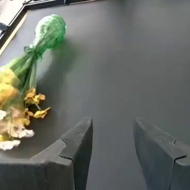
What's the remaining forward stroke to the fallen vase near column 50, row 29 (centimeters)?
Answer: 36.1 cm.
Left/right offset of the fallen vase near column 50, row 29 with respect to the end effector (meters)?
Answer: Left 0.134 m.
